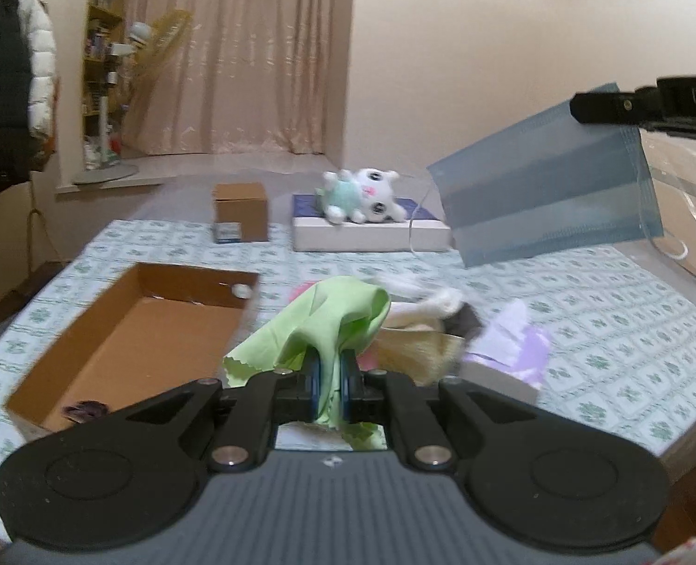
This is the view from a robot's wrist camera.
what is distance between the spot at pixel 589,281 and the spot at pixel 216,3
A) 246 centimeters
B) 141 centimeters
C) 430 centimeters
A) 246 centimeters
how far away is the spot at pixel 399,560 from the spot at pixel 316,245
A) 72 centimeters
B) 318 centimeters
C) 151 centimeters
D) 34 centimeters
A) 72 centimeters
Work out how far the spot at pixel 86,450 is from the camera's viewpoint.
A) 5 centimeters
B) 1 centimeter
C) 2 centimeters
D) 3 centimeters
A) 5 centimeters
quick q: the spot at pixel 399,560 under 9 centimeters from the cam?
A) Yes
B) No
A) Yes
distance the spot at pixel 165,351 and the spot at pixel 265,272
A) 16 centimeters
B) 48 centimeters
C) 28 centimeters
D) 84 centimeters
C) 28 centimeters
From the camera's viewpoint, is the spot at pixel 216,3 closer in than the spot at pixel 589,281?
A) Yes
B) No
B) No
